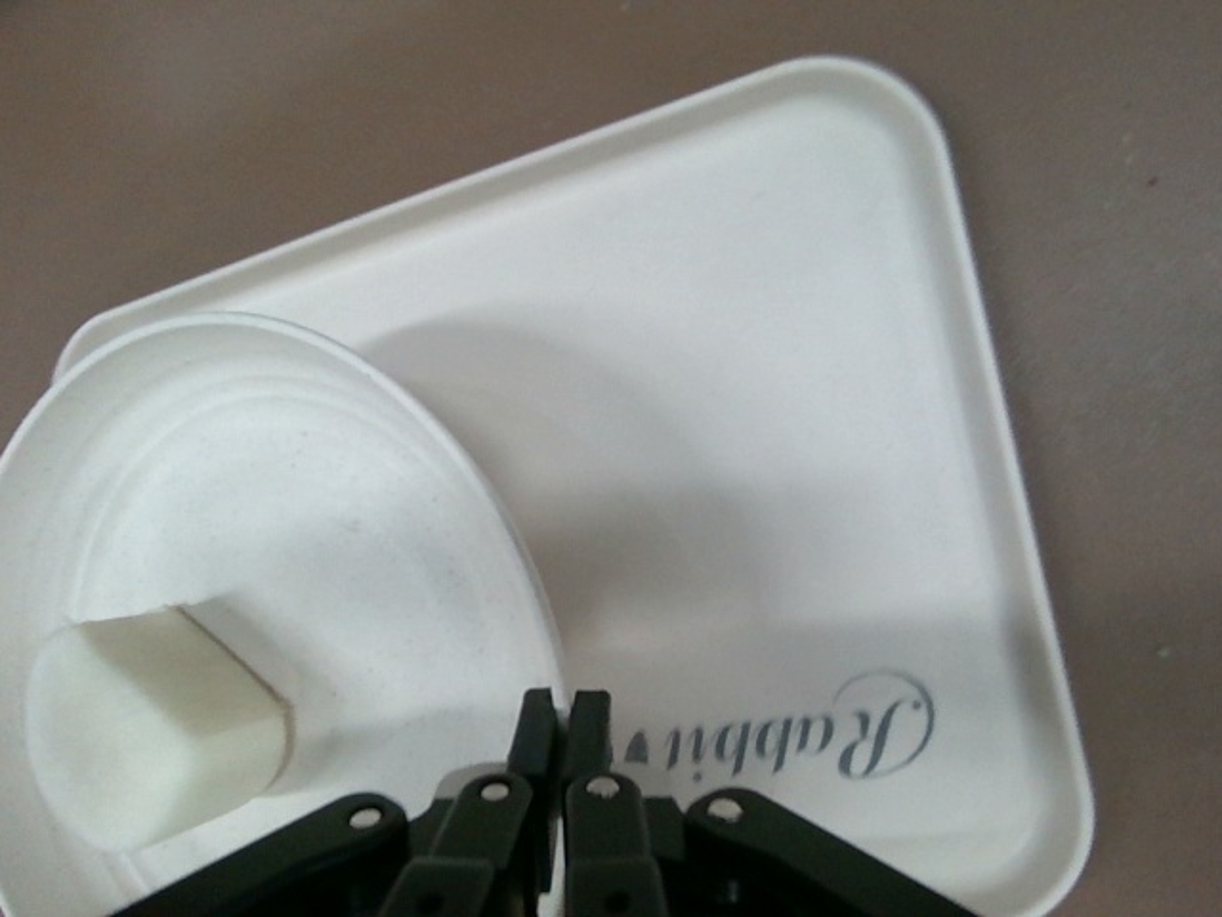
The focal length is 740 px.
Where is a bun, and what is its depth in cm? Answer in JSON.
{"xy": [146, 736], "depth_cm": 17.6}
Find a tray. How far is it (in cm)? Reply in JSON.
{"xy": [764, 476], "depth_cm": 20.1}
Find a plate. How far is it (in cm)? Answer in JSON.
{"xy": [287, 497], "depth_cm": 19.1}
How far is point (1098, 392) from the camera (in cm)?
17.9
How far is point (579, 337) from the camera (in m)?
0.217
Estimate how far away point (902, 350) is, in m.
0.189
